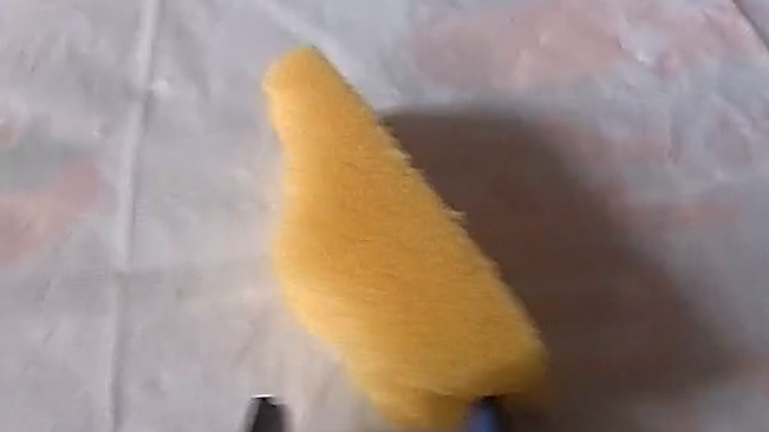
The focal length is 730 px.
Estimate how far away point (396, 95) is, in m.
0.180
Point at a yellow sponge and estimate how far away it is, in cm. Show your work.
Pixel: (376, 266)
Edge pixels: (294, 314), (438, 198)
Size in pixels = sqrt((438 - 294)^2 + (314 - 198)^2) = 185 px
Real size: about 3.2 cm
Distance from the camera = focal length * real size / size in pixels = 730 * 3.2 / 185 = 12.6 cm
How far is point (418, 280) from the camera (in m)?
0.119
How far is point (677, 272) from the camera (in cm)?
13.7
